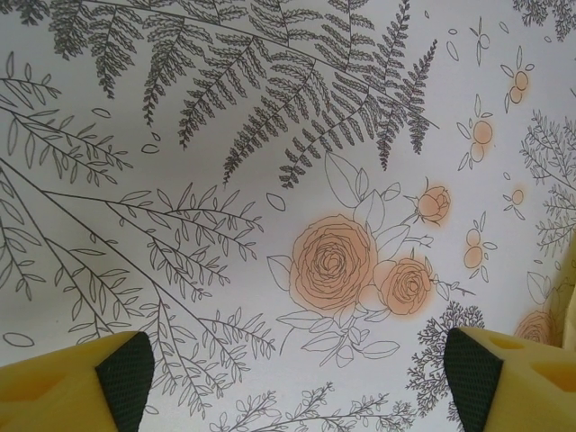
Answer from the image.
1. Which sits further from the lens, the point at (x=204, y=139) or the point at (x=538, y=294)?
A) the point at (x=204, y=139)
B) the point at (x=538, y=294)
B)
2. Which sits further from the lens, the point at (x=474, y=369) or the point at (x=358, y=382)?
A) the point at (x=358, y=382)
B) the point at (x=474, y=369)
A)
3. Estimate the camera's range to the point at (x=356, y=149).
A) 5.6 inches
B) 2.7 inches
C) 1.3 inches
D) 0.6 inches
A)
